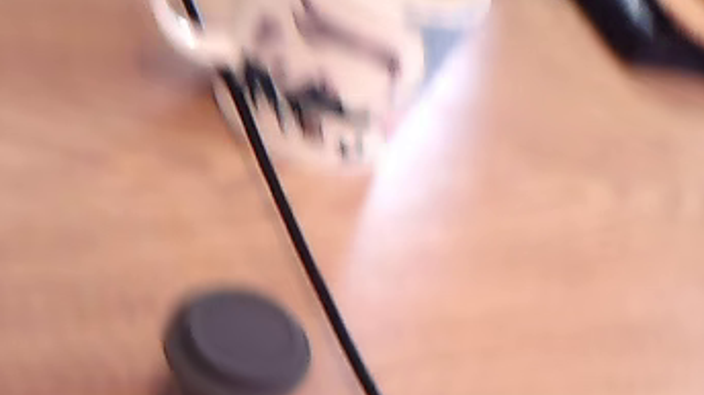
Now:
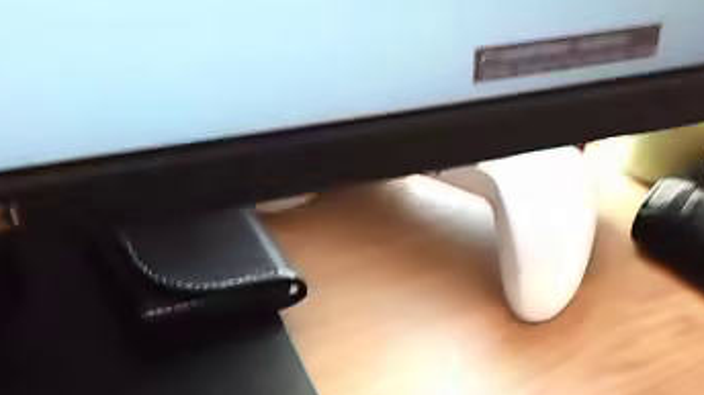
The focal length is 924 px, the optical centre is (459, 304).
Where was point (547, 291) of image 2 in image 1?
out of view
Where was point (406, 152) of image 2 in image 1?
out of view
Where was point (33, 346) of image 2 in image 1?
out of view
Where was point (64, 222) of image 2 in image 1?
out of view
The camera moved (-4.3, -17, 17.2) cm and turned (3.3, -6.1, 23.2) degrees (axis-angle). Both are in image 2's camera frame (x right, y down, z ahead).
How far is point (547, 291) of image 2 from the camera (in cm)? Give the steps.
In image 1: out of view, so can't triangulate
Depth by eye ≈ 34.9 cm
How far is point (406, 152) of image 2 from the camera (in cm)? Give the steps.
In image 1: out of view, so can't triangulate
Depth by eye ≈ 22.4 cm
